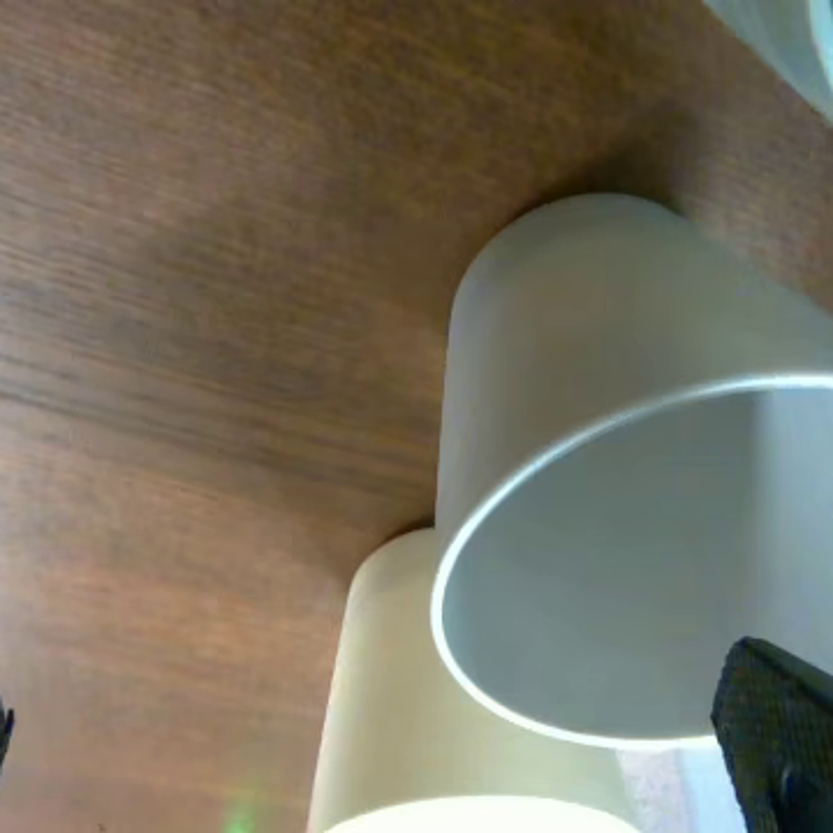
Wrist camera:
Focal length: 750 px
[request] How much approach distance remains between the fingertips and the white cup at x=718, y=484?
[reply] 2.3 inches
